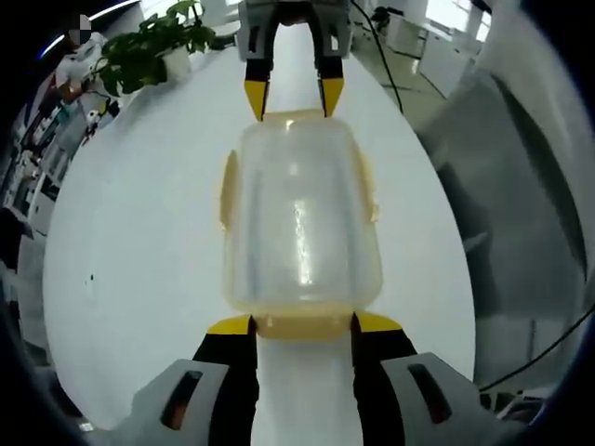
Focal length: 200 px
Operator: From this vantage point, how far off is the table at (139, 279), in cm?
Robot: 19.1
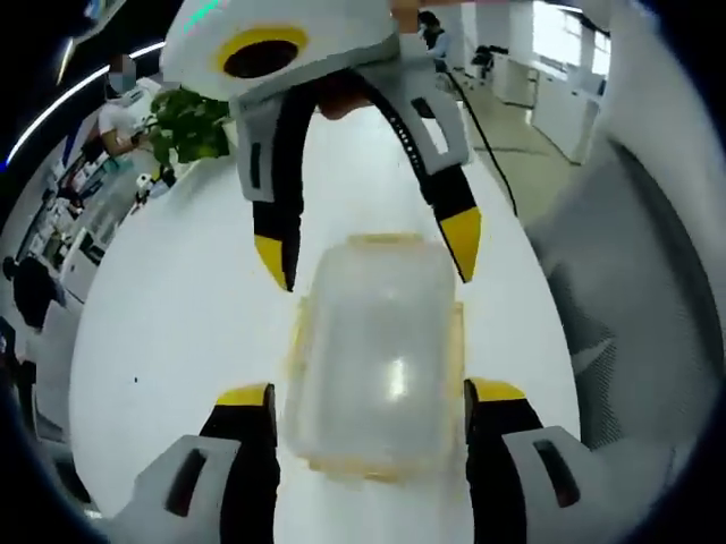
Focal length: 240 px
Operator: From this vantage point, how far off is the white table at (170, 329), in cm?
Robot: 26.1
